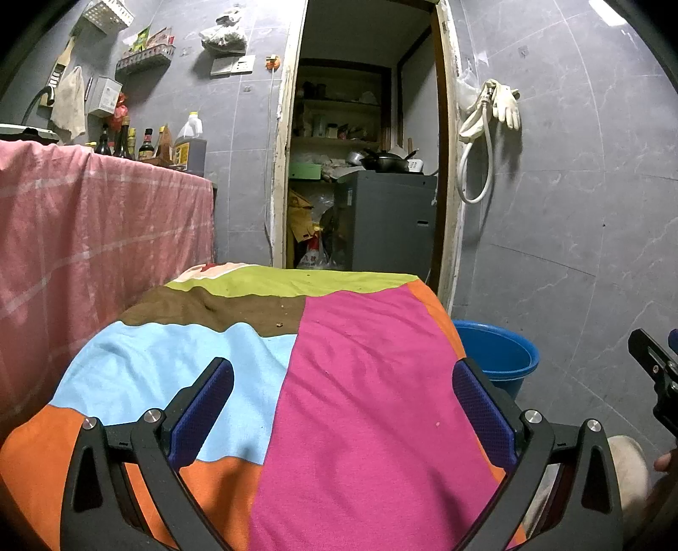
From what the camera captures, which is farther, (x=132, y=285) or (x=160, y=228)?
(x=160, y=228)

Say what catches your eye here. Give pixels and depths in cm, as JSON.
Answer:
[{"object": "patchwork-covered bench", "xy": [348, 339], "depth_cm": 26.9}]

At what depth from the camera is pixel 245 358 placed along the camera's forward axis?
20.9 centimetres

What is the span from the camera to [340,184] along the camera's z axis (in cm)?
152.1

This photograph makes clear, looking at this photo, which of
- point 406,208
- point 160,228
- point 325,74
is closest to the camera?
point 160,228

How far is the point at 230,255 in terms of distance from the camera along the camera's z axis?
0.873 meters

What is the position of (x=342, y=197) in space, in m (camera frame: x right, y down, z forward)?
(0.012, -0.528, 1.494)

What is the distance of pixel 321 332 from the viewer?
0.915ft

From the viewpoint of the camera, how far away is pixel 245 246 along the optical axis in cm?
87.9

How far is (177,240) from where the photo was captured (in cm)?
51.0

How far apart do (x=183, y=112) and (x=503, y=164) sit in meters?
1.239

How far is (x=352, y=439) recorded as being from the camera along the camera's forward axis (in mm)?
143

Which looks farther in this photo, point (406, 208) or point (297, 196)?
point (297, 196)

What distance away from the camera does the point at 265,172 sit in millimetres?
821

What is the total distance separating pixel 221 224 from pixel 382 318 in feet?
2.437

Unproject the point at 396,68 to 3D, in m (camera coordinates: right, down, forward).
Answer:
(0.501, -1.937, 1.675)

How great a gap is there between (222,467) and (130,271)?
39.6cm

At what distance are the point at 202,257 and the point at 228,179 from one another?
1.039ft
